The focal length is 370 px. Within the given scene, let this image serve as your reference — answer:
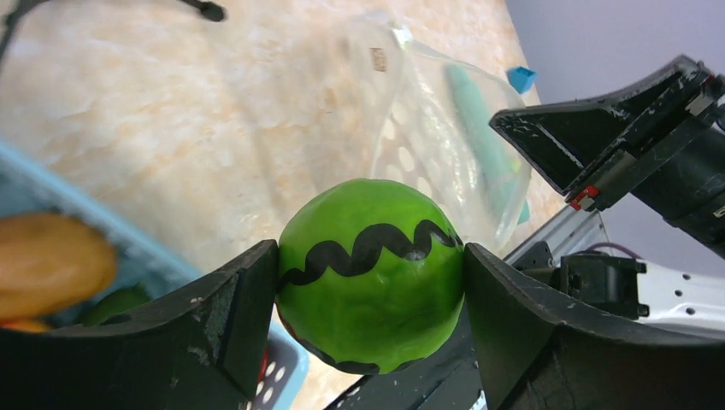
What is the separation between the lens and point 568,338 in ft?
0.22

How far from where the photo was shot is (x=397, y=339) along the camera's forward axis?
4.96 inches

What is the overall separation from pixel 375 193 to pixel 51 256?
0.609 feet

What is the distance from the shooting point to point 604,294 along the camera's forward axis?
39.7cm

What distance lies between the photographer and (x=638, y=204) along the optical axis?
25.80 inches

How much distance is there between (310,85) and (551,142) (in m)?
0.24

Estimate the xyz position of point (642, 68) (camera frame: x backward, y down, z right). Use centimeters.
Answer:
(-56.9, -21.3, 42.7)

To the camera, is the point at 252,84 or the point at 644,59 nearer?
the point at 252,84

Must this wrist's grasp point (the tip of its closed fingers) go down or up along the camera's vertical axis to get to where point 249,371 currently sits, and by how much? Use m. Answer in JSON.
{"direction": "down", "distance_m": 0.031}

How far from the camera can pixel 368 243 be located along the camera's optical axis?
124 millimetres

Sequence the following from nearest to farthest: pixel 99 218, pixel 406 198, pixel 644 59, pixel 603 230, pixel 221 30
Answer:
pixel 406 198 < pixel 99 218 < pixel 221 30 < pixel 644 59 < pixel 603 230

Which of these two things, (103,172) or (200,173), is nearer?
(103,172)

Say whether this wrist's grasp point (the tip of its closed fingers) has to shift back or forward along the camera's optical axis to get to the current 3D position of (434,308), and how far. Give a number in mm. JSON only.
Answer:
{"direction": "back", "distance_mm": 22}

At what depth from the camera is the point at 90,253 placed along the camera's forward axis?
0.694 feet

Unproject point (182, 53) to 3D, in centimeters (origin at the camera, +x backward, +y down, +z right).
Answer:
(-31.4, -13.0, -16.0)

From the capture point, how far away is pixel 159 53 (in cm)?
30.4

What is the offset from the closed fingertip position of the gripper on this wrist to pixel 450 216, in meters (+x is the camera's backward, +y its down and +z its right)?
(-0.325, -0.005, 0.106)

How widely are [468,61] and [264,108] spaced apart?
1.115 feet

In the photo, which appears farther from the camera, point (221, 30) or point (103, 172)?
point (221, 30)

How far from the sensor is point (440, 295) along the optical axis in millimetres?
127

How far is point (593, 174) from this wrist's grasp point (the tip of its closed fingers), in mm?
173

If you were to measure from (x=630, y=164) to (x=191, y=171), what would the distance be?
0.32m

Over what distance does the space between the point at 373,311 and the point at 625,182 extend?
19.1 cm

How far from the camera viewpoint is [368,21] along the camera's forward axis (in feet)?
1.45

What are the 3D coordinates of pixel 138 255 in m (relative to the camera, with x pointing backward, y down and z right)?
(-0.250, 0.035, -0.157)

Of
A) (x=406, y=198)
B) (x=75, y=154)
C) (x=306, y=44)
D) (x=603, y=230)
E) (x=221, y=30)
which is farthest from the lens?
(x=603, y=230)

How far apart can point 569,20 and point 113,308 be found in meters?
0.73
